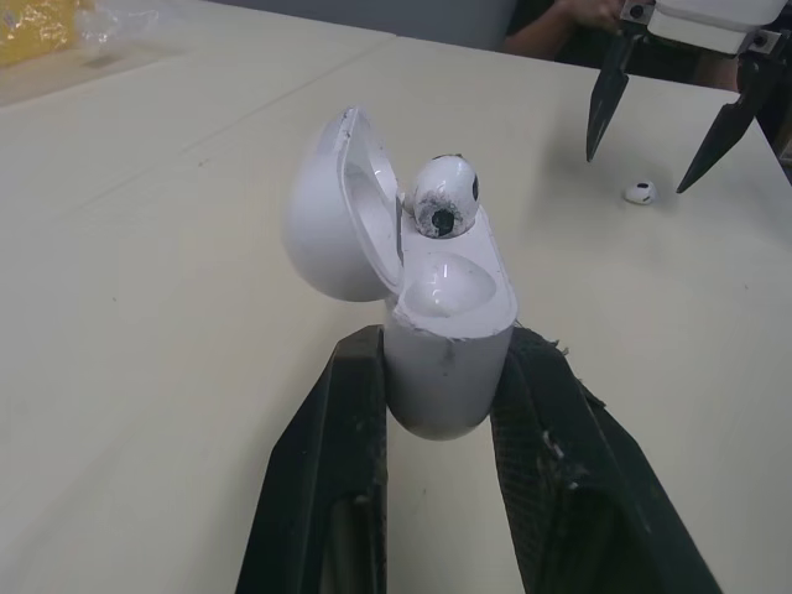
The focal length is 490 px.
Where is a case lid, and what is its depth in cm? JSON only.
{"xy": [342, 229], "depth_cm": 6.7}
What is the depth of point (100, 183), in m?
0.283
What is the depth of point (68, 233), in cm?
24.7
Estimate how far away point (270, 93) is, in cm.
41.5
